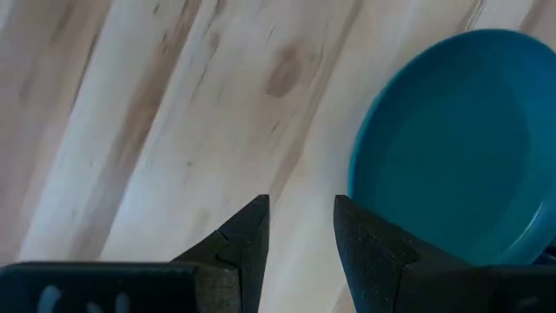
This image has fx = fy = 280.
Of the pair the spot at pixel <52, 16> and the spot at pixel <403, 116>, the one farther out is the spot at pixel <403, 116>.
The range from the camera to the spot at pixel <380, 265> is 6.9 centimeters.
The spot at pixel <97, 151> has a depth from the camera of 17.5 centimeters.
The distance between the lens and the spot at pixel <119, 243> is 18.8 centimeters.
